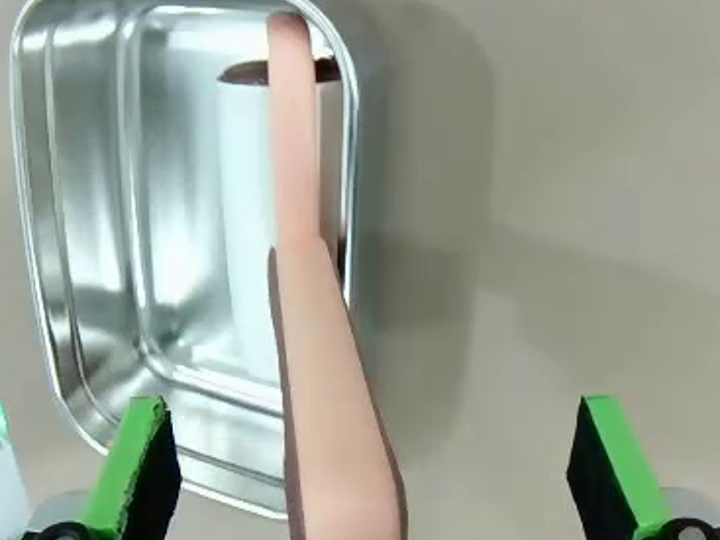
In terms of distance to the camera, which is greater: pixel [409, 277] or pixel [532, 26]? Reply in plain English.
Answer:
Comparing pixel [532, 26] and pixel [409, 277], the more distant object is pixel [409, 277].
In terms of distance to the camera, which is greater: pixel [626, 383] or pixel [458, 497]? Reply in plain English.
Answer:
Comparing pixel [458, 497] and pixel [626, 383], the more distant object is pixel [458, 497].
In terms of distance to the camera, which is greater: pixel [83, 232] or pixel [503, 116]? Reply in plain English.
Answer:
Comparing pixel [503, 116] and pixel [83, 232], the more distant object is pixel [83, 232].
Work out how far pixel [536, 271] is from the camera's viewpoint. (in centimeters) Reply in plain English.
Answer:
Pixel [536, 271] lies at roughly 23.8 cm from the camera.
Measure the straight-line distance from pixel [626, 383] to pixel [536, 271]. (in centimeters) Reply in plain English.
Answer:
Pixel [626, 383] and pixel [536, 271] sit about 5.4 cm from each other.
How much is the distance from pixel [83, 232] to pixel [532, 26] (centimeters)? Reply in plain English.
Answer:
Pixel [532, 26] lies at a distance from pixel [83, 232] of about 18.3 cm.
